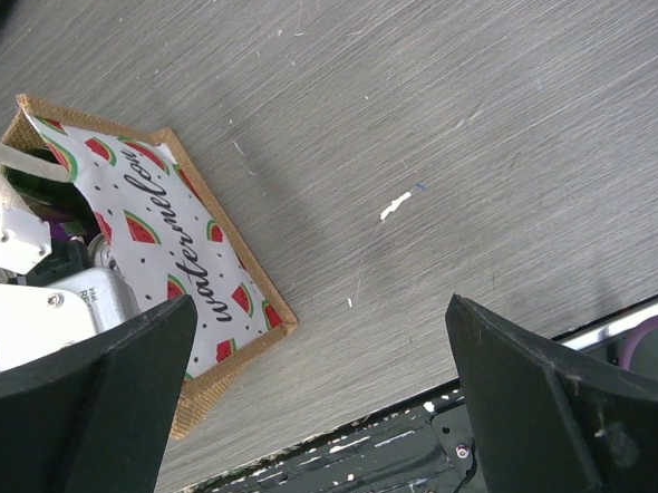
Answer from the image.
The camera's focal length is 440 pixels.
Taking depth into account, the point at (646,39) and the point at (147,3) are 41 cm apart.
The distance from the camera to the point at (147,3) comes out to 41 cm.
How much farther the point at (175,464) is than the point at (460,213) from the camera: 9 cm.
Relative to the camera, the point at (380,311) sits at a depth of 37 cm.
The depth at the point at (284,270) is 39 cm.
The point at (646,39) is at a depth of 31 cm.
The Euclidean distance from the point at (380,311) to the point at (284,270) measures 9 cm.
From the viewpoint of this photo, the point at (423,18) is 35 cm away.
